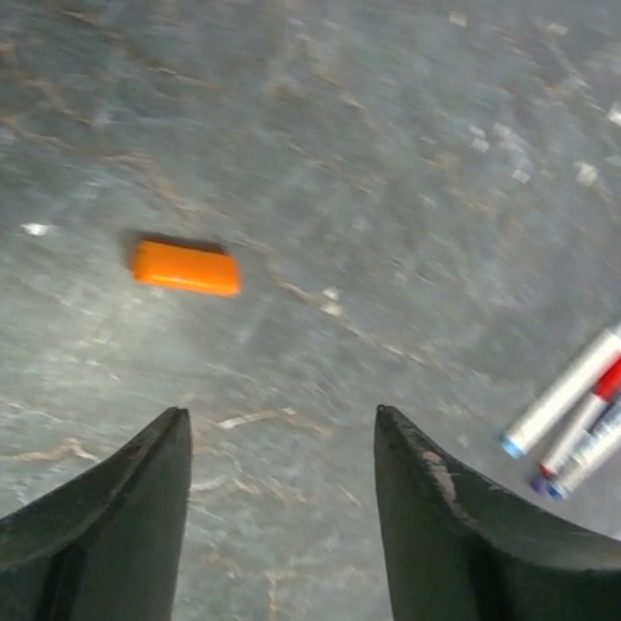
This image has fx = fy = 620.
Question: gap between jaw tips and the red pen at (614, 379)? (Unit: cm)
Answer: 31.0 centimeters

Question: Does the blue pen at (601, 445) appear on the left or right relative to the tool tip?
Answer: right

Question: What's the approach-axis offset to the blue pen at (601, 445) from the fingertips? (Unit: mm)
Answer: 142 millimeters

